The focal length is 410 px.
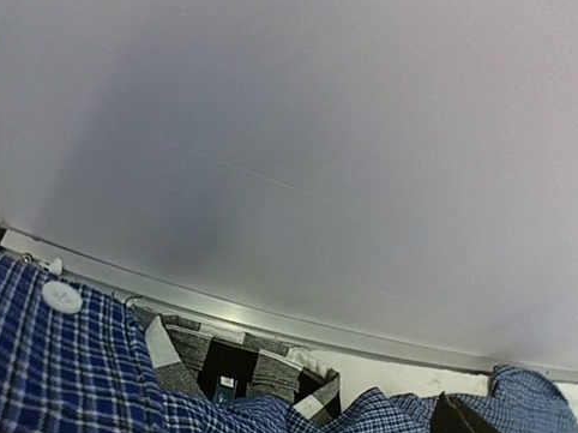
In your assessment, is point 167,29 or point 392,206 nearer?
point 167,29

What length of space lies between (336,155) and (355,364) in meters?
0.251

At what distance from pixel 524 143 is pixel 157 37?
0.786 ft

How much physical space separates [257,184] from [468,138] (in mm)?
146

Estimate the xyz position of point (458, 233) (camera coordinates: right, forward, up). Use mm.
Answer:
(136, 305, -13)

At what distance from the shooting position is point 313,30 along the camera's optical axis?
7.80 inches

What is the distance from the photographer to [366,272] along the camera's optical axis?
35.1 cm

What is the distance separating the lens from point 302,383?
1.006ft

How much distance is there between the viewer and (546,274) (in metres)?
0.341

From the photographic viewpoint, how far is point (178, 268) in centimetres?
36.7

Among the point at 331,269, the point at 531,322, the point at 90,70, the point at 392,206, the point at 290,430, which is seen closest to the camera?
the point at 90,70

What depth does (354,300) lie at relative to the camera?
387 mm

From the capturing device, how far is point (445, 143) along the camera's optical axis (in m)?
0.245

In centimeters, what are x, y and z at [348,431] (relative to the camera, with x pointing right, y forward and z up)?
(4.3, 26.1, -15.4)

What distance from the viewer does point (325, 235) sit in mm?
317

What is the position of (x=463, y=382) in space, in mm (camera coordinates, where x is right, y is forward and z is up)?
(220, 449, -208)

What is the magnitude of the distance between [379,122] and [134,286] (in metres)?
0.273

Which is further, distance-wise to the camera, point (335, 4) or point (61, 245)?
point (61, 245)

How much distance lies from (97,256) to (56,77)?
0.642 ft

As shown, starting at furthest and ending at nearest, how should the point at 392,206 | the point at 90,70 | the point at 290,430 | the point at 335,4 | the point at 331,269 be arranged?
the point at 331,269
the point at 392,206
the point at 290,430
the point at 90,70
the point at 335,4

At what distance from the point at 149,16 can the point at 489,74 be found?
7.69 inches

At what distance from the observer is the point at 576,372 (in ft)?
1.809

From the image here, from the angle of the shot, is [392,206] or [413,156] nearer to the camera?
[413,156]
